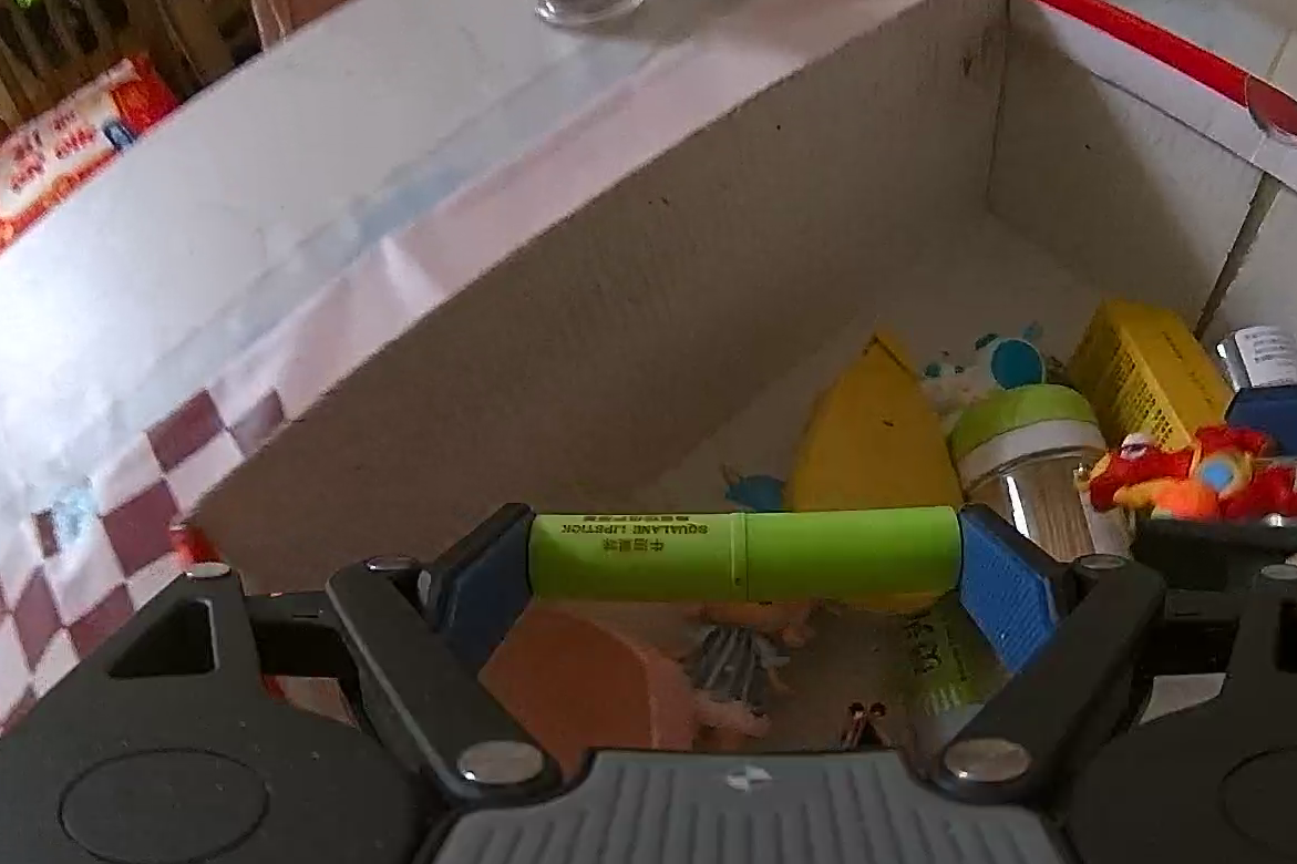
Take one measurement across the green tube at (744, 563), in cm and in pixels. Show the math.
Physical span ~ 1.5 cm
Edges: (743, 513), (745, 600)
Apparent span = sqrt((745 - 743)**2 + (600 - 513)**2) = 87 px
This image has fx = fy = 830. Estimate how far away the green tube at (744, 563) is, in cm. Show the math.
Distance = focal length * physical span / apparent span = 830 * 1.5 / 87 = 14.3 cm
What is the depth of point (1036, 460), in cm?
20.0
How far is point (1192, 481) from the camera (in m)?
0.16
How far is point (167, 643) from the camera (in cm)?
7.4
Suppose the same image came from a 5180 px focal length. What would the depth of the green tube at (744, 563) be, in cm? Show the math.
Distance = focal length * physical span / apparent span = 5180 * 1.5 / 87 = 89.3 cm
